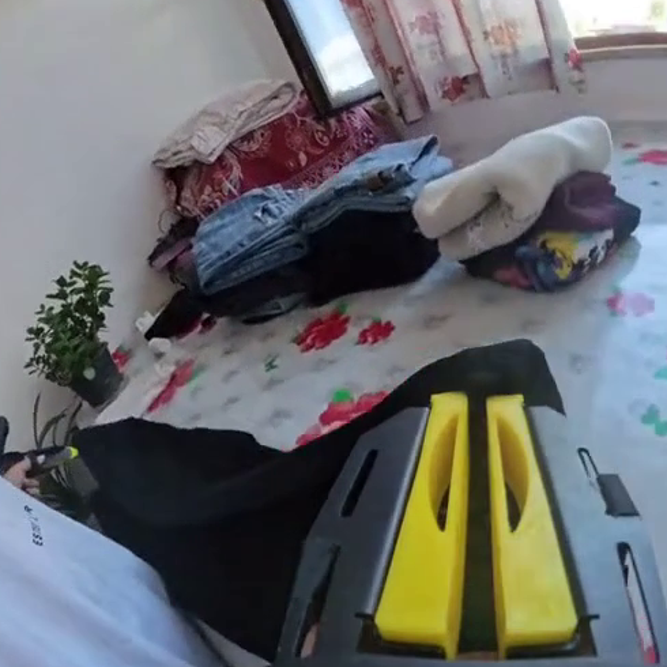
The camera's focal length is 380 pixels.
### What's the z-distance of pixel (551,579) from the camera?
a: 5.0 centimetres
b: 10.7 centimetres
a: 5.0 centimetres

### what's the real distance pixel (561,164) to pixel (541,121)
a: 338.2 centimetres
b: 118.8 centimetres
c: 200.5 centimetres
b: 118.8 centimetres

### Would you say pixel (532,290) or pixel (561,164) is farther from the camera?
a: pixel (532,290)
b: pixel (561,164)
a: pixel (532,290)

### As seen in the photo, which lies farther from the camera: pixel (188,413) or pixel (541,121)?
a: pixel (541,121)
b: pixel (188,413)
a: pixel (541,121)

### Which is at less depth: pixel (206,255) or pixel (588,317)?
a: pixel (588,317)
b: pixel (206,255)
a: pixel (588,317)

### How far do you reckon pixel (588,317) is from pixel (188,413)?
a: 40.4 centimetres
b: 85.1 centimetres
b: 85.1 centimetres

